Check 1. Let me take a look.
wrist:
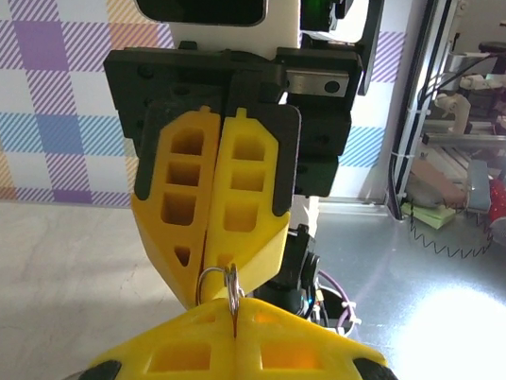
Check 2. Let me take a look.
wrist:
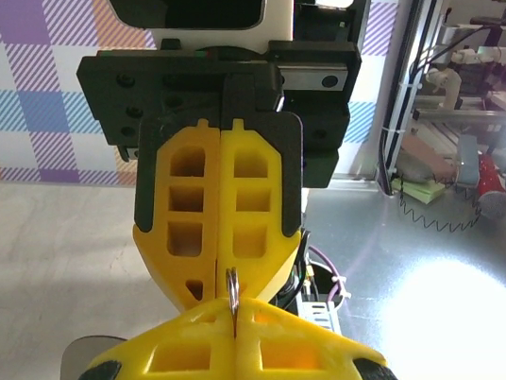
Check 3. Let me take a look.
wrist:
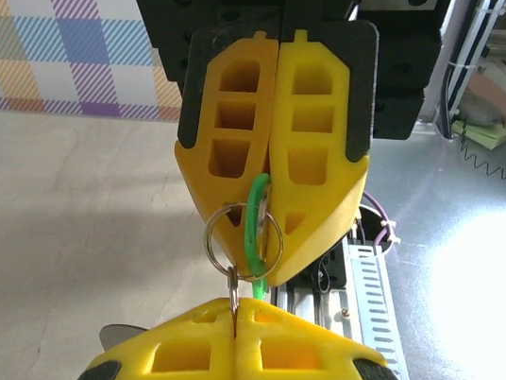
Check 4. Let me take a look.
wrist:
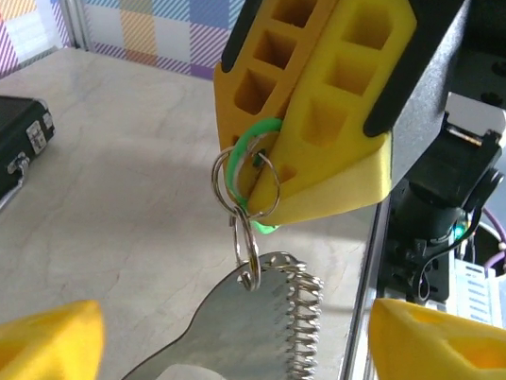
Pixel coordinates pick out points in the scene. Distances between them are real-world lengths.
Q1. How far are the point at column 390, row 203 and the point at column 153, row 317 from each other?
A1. roughly 0.324 m

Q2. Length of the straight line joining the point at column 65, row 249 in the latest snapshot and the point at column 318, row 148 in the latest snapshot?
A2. Just about 0.398 m.

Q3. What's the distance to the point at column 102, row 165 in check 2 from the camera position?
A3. Roughly 0.787 m from the viewpoint.

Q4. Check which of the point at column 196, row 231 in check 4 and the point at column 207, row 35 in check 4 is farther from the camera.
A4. The farther one is the point at column 207, row 35 in check 4.

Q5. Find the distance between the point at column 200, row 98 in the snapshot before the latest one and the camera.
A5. Looks like 0.100 m.

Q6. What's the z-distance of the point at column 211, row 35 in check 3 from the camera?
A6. I'd say 0.105 m.

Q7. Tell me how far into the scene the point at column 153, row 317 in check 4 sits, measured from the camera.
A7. The camera is 0.357 m from the point at column 153, row 317 in check 4.

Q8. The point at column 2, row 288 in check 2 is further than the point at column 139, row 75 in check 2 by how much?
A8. 0.373 m more distance.

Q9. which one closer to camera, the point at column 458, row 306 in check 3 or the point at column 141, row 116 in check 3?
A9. The point at column 458, row 306 in check 3.

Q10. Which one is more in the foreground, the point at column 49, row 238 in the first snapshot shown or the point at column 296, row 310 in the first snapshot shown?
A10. That's the point at column 296, row 310 in the first snapshot shown.

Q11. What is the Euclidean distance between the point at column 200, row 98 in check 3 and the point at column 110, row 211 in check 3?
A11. ~0.468 m

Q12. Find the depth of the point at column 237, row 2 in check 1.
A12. Roughly 0.110 m from the viewpoint.

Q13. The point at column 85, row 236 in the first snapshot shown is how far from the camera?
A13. 0.649 m from the camera.

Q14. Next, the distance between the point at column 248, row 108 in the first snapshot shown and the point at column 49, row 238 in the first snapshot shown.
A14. I'd say 0.634 m.

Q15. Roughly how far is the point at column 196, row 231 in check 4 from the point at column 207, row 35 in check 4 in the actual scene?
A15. About 0.489 m.

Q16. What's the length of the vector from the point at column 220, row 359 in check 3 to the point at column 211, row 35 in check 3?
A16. Just about 0.084 m.

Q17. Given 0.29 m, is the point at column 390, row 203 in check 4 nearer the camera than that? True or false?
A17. False

